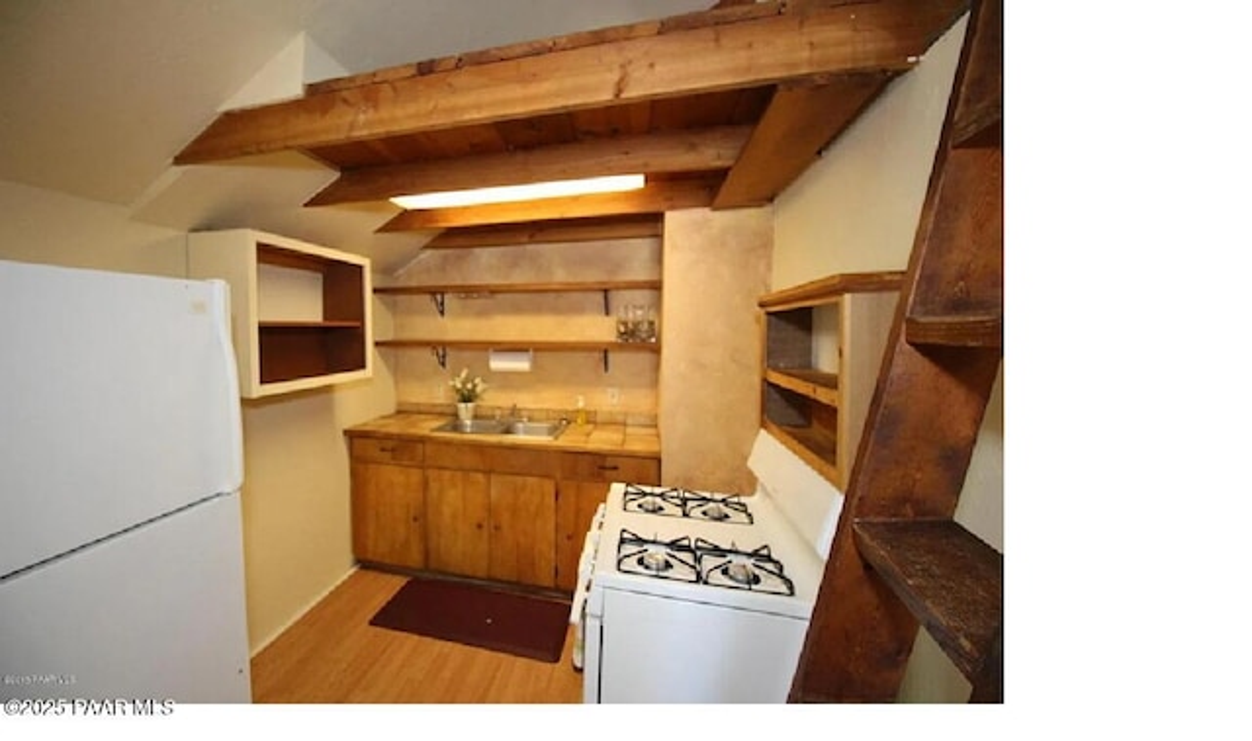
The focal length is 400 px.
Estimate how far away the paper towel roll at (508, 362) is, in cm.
275.4
